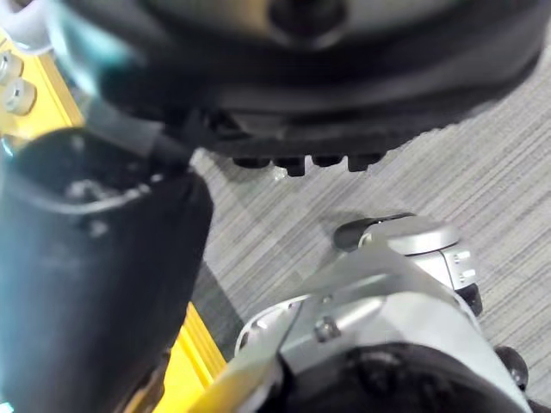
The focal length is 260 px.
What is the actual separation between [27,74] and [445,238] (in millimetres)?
1056

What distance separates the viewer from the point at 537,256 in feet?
1.698

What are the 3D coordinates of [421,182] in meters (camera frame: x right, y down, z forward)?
(0.314, -0.066, 0.586)

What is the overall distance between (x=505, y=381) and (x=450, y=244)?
217 millimetres

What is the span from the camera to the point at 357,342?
6.3cm

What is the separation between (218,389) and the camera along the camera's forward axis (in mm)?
63

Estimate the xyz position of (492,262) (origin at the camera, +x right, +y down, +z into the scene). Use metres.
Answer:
(0.437, 0.104, 0.540)

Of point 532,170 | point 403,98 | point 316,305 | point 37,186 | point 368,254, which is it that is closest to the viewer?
point 37,186

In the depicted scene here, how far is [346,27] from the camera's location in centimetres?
5.1

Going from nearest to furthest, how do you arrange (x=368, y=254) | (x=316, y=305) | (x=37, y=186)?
(x=37, y=186) < (x=316, y=305) < (x=368, y=254)

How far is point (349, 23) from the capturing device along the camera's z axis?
0.051 metres

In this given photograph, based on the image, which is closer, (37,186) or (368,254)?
(37,186)

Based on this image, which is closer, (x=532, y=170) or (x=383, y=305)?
(x=383, y=305)

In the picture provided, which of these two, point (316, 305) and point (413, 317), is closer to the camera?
point (413, 317)

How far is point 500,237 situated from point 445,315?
2.026 ft

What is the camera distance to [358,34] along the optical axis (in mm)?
52

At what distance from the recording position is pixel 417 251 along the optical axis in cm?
25.9

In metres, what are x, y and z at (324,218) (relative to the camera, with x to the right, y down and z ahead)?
(0.108, 0.015, 0.653)

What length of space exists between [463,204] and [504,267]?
14.8cm

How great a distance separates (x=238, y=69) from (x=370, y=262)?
0.105m

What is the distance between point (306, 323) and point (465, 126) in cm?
66.3

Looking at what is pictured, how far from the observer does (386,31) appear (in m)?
0.054

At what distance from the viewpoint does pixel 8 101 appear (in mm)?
697
